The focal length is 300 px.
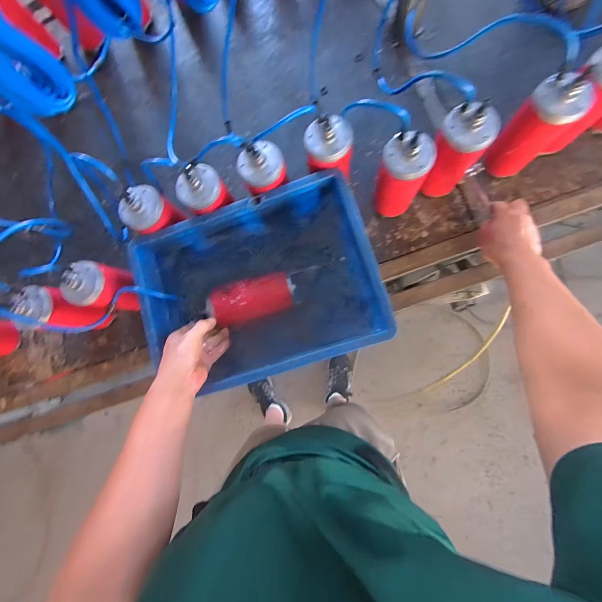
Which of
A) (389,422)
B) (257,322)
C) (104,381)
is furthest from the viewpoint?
(389,422)

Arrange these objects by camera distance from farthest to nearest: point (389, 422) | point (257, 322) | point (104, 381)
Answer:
point (389, 422) → point (104, 381) → point (257, 322)

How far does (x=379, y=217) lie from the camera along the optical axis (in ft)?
2.040

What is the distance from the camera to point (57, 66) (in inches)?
13.14

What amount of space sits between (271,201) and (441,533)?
541mm

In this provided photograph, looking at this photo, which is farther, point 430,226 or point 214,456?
point 214,456

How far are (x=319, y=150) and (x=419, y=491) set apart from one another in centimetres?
126.4

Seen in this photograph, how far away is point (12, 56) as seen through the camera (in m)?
0.296

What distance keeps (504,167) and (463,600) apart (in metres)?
0.661

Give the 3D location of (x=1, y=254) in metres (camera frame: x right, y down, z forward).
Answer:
(-0.691, -0.107, 0.659)

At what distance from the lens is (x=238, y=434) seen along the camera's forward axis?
139.2cm

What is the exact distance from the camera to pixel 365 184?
641mm

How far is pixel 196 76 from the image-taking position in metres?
0.685

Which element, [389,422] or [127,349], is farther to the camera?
[389,422]

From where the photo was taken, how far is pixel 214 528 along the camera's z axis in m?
0.276

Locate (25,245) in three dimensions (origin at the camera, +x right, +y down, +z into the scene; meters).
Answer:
(-0.666, -0.135, 0.692)

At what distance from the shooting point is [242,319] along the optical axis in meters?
0.568

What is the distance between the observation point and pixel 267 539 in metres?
0.258

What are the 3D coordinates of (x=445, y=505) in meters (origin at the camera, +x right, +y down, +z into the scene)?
(0.607, 0.863, 1.284)

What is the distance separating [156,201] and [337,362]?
1.031 meters

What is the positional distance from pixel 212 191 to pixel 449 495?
1.495 meters

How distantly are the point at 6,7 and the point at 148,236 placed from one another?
0.589 m

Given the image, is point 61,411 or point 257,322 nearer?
point 257,322
